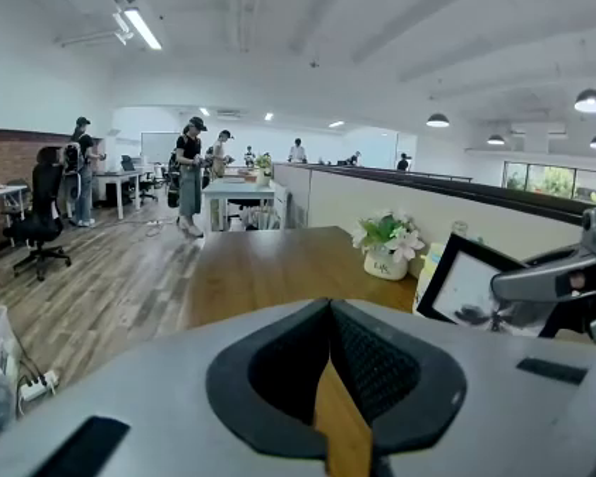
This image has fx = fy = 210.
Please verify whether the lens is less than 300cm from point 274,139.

no

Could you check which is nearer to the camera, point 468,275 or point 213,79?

point 468,275

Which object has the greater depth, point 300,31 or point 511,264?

point 300,31

